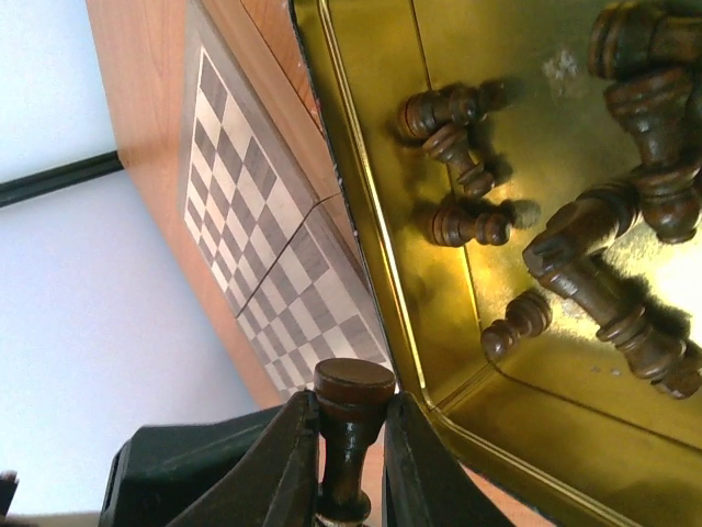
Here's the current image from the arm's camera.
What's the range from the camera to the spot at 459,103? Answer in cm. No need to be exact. It's about 14 cm away.
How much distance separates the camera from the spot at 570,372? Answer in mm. Approximately 162 mm.
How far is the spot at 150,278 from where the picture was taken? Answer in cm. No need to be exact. I'd say 79 cm.
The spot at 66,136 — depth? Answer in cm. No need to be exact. Its depth is about 72 cm.
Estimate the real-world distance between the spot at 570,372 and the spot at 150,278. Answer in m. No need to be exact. approx 0.77 m
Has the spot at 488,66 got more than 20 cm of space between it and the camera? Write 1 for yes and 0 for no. 0
